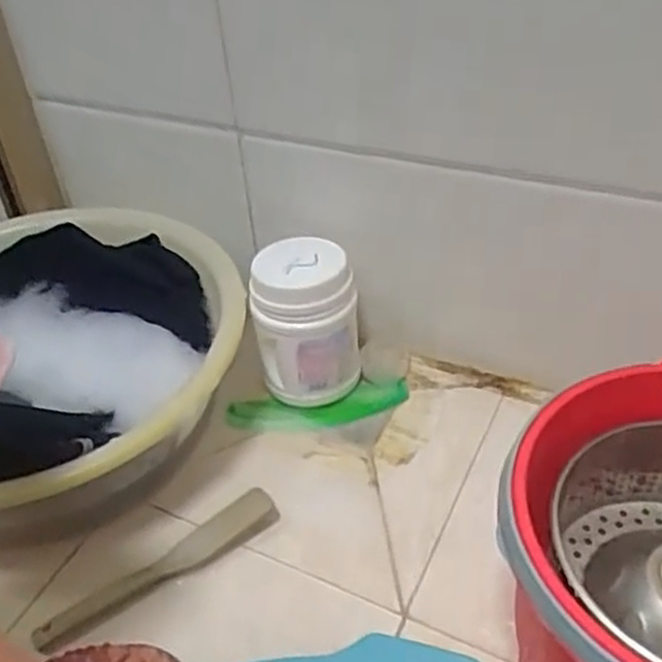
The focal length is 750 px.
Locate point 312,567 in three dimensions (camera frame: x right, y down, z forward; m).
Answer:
(-0.016, 0.212, 0.673)

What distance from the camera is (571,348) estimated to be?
774mm

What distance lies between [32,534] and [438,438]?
404mm

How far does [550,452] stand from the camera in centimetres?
50.3

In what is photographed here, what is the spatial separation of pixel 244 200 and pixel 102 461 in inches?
13.50

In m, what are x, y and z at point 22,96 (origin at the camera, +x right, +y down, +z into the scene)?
(-0.371, -0.282, 0.883)

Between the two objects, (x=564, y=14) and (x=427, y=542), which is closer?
(x=564, y=14)

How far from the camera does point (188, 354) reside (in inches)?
30.36

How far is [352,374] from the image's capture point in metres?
0.794

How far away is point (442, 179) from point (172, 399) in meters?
0.333

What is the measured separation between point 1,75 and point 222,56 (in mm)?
288

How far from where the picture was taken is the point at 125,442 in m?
0.628

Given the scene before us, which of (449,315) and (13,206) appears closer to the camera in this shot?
(449,315)

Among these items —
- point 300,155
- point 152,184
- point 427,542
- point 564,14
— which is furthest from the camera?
point 152,184

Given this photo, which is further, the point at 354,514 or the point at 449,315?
the point at 449,315

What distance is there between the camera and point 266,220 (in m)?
0.830

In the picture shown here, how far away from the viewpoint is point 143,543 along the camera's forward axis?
0.708 m

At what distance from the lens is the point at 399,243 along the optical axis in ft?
2.587

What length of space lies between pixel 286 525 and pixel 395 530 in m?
0.103

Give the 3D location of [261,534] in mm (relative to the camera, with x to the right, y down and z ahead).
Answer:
(-65, 189, 695)

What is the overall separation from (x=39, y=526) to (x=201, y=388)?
20.1cm

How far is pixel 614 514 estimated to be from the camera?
0.580 meters

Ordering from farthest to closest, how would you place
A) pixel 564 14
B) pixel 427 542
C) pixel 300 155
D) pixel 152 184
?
pixel 152 184 → pixel 300 155 → pixel 427 542 → pixel 564 14
